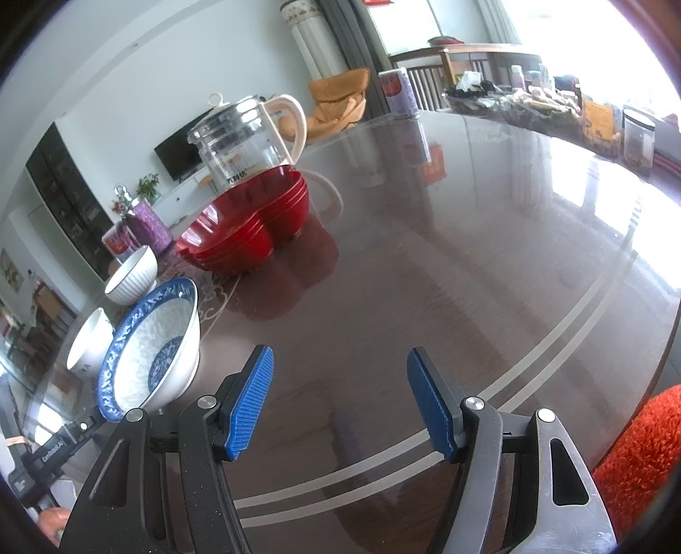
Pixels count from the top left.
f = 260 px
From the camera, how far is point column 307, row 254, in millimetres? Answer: Around 258 millimetres.
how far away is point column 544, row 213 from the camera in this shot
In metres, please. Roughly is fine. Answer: Around 0.18 metres.
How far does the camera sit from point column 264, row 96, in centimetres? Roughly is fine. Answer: Looks like 228 centimetres.
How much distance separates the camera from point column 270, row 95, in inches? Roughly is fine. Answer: 90 inches.
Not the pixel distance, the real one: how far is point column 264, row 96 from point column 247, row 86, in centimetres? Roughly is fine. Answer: About 23 centimetres, straight-line.
